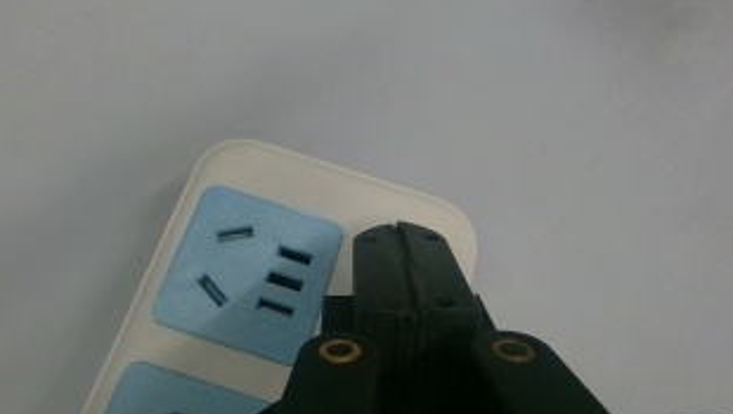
**Question:** Locate the end blue socket with one point.
**Answer:** x=249, y=275

**Question:** Tell me how far into the scene pixel x=587, y=285 sits, measured from the camera. No need to be exact. Use a full sentence.
**Answer:** Pixel x=587, y=285 appears at a camera distance of 0.15 meters.

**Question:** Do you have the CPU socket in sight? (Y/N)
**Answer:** N

